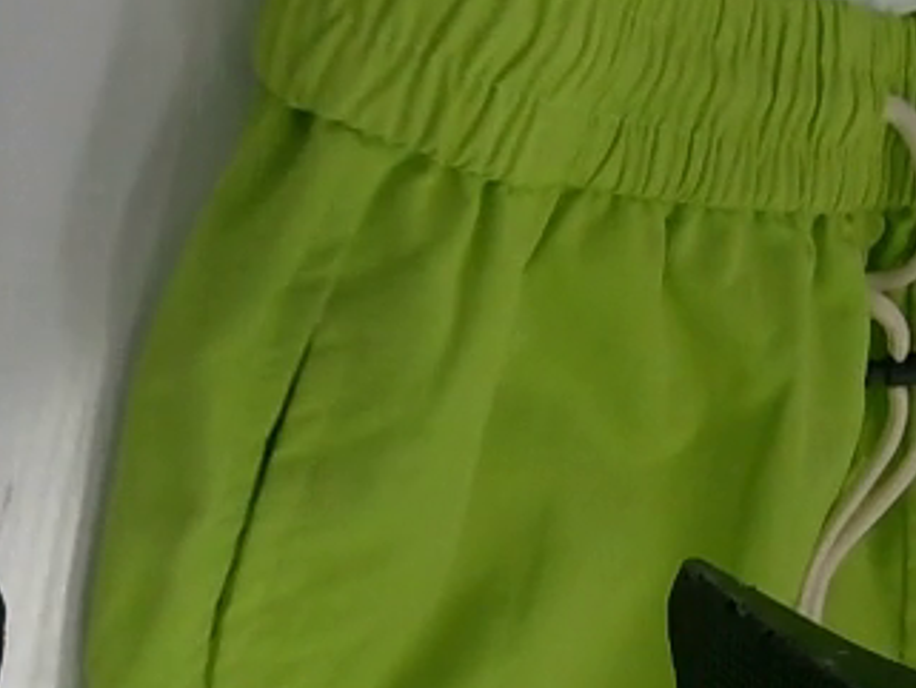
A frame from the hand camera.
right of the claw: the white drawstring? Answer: Yep
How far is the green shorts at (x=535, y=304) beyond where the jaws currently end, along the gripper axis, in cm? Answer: 9.2 centimetres
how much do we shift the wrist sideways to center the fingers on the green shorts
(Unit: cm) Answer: 4.1 centimetres to the right
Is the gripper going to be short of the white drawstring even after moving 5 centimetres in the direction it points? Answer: Yep
